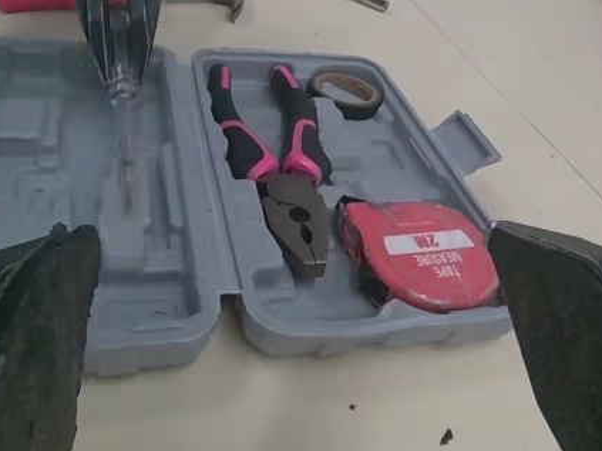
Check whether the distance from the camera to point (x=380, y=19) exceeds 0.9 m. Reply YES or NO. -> NO
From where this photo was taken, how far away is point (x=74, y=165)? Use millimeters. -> approximately 248 mm
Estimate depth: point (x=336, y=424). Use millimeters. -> approximately 213 mm
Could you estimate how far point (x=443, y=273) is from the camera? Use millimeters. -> approximately 227 mm
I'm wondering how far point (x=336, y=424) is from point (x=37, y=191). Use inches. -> approximately 6.1 in
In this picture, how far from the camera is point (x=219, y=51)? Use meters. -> approximately 0.313 m
